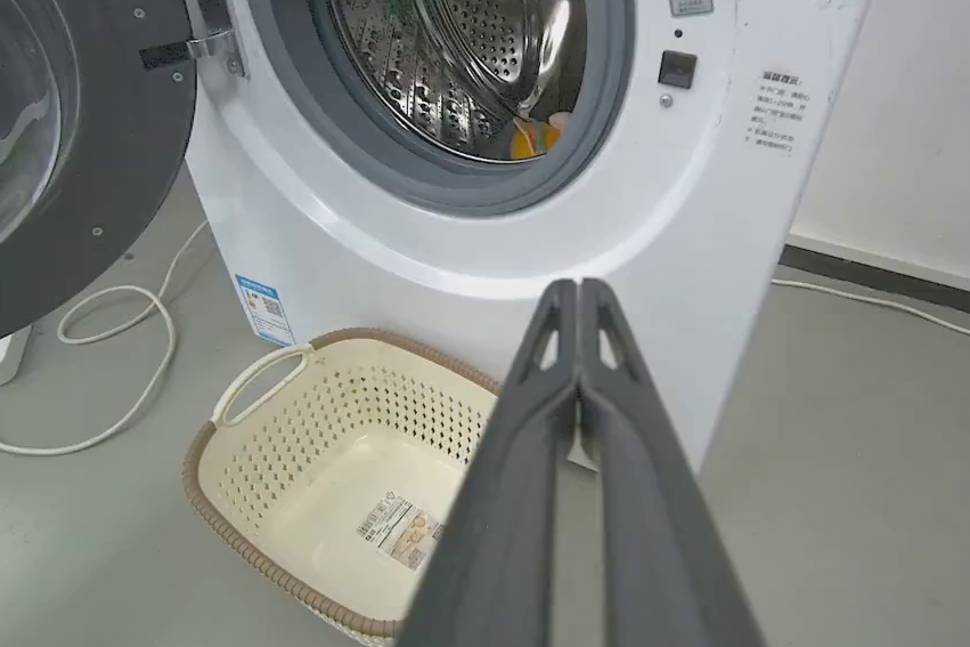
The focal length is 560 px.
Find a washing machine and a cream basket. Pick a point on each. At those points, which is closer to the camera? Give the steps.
Washing machine: pixel (483, 61), depth: about 83.6 cm
Cream basket: pixel (322, 475), depth: about 63.2 cm
Compare the depths: 63.2 < 83.6
Closer to the camera: cream basket
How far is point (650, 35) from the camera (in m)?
0.361
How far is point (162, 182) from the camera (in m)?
0.500
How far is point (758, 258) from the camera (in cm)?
39.4
